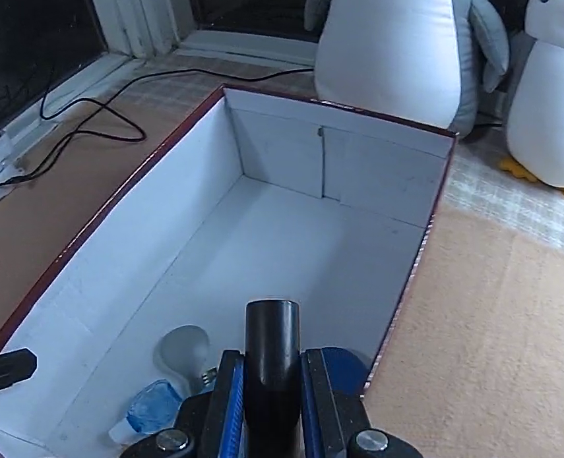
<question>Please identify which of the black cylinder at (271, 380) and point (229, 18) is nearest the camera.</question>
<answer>The black cylinder at (271, 380) is closest.</answer>
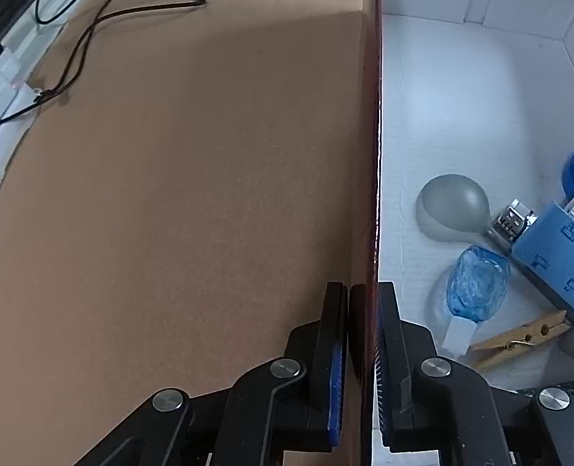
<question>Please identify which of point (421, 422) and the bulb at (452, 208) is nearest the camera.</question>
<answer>Point (421, 422) is closest.</answer>
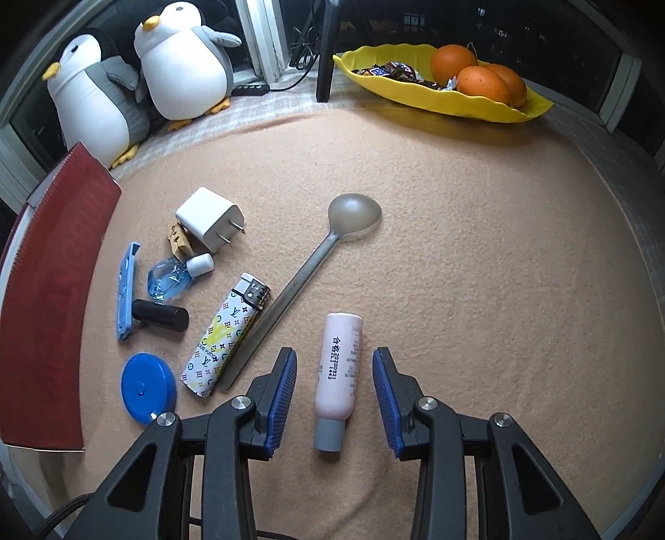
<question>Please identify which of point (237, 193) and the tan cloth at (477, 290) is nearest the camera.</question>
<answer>The tan cloth at (477, 290) is closest.</answer>
